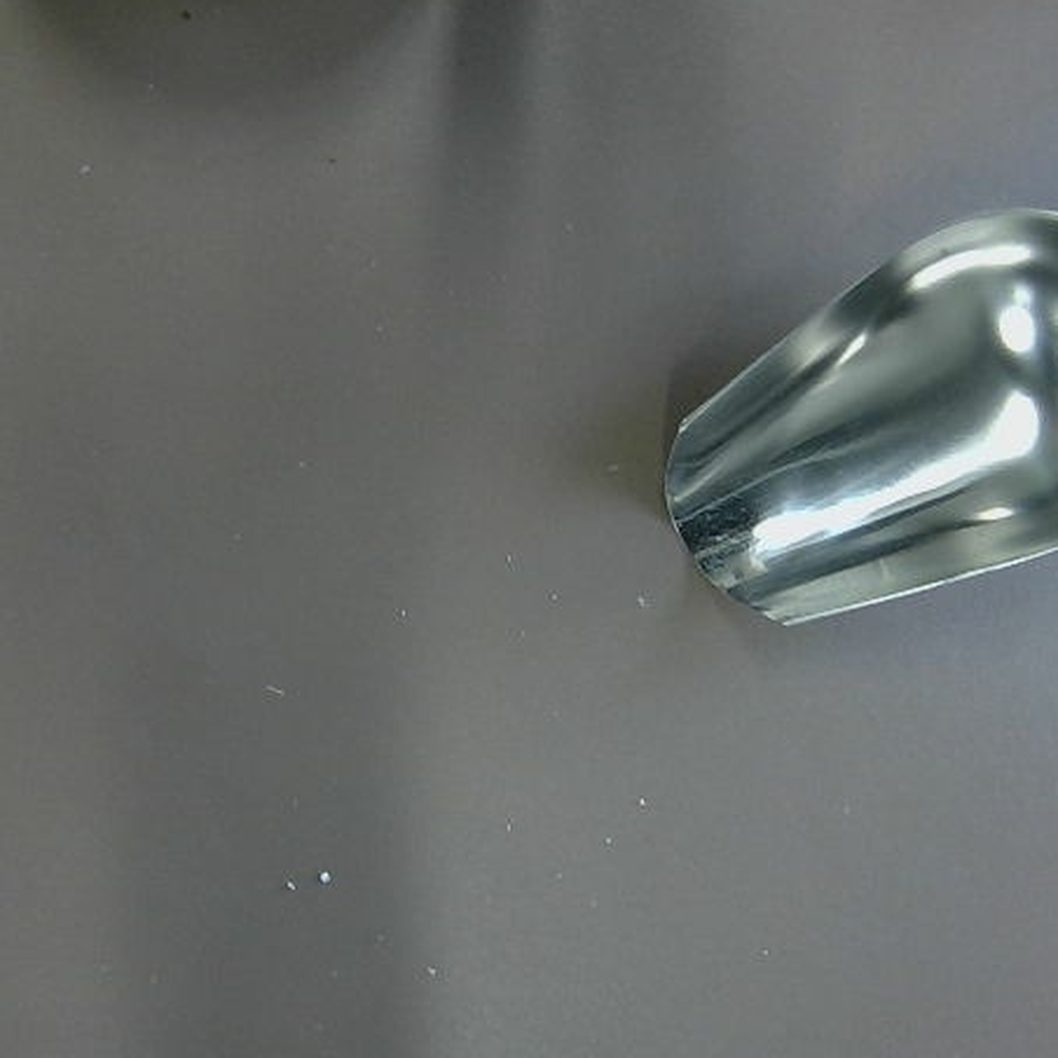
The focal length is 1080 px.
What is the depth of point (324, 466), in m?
0.342
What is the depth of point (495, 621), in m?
0.342
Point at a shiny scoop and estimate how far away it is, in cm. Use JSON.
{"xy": [981, 403], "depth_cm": 32.0}
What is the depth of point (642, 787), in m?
0.342
